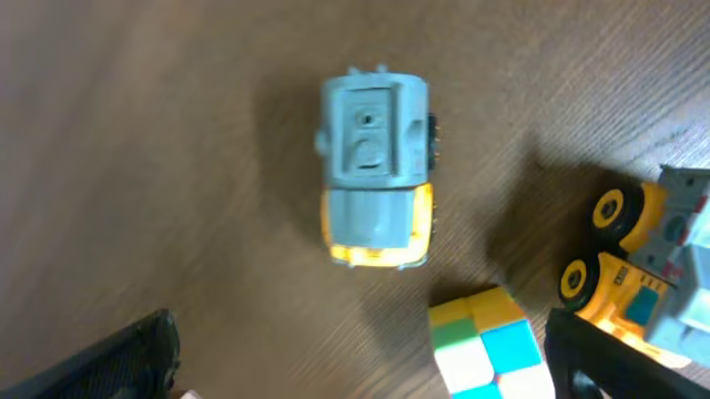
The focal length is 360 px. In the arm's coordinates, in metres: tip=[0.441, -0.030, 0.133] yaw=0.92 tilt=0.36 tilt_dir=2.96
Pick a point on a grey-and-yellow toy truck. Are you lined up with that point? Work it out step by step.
Grey-and-yellow toy truck: pixel (375, 136)
Going straight down, the gripper lands at: (380, 253)
Offset right in the image ≈ -0.001 m
Offset up in the image ≈ 0.054 m
Image right, in the arm's axes = (cos(yaw), sin(yaw)) = (cos(0.92), sin(0.92)) = (0.606, 0.796)
Image up, in the arm's axes = (-sin(yaw), cos(yaw)) = (-0.796, 0.606)
Move = offset right * image right + offset up * image up = -0.001 * (0.606, 0.796) + 0.054 * (-0.796, 0.606) = (-0.044, 0.032) m
Target = tip + move = (0.441, -0.030) + (-0.044, 0.032) = (0.397, 0.002) m
Length of the move = sqrt((-0.044)^2 + 0.032^2) = 0.054 m
Lined up (within 0.02 m)? 0.054 >= 0.02, so no
